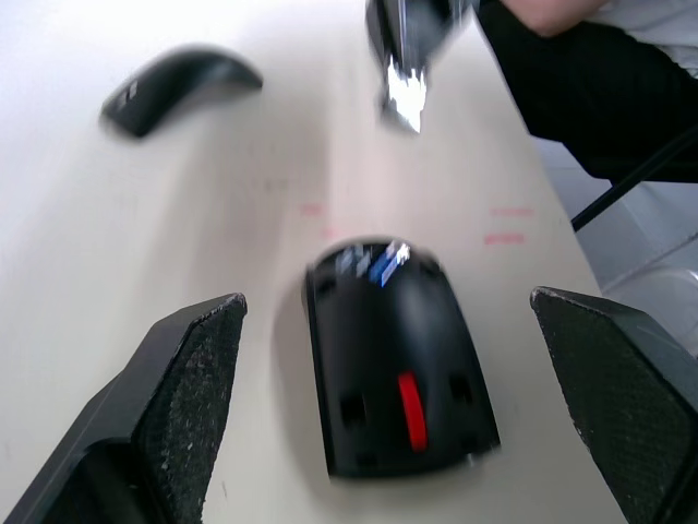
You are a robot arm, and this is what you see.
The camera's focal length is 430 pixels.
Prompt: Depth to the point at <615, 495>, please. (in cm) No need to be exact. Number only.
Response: 7

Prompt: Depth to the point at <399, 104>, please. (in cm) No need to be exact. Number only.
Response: 12

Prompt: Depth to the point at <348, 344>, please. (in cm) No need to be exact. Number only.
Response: 15

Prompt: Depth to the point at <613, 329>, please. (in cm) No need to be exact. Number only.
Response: 7

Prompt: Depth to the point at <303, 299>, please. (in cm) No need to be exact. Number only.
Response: 19

